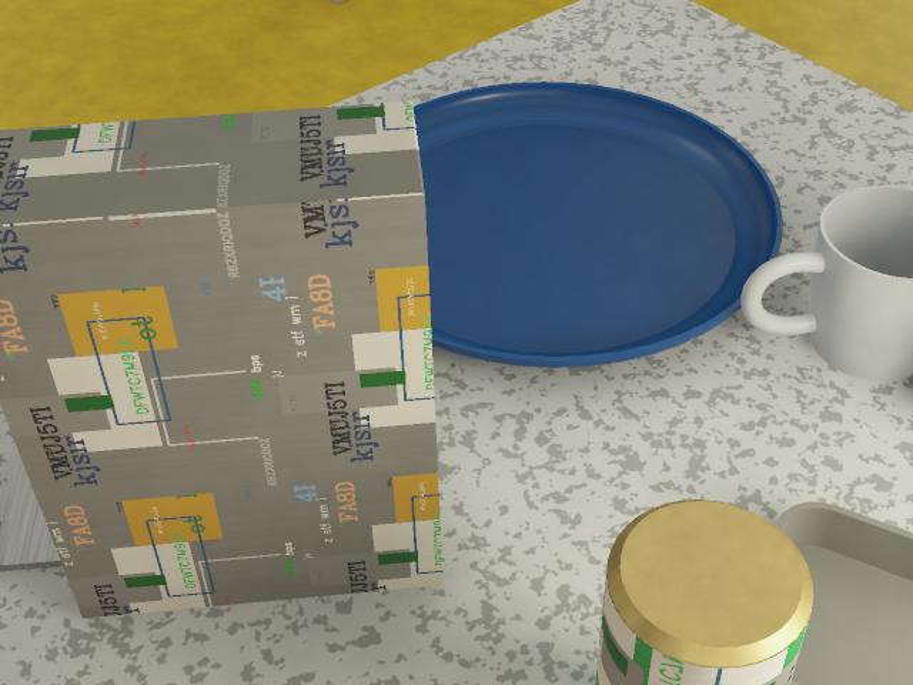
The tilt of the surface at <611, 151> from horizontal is 0 deg.
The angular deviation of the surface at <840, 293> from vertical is 2 deg.
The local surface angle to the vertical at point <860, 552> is 1 deg.
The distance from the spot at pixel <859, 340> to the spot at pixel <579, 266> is 16 cm.
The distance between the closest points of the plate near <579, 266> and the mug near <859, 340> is 1 cm.
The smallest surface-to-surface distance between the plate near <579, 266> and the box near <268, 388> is 7 cm.
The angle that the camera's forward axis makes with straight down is 47 deg.
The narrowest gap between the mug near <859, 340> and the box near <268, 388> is 18 cm.
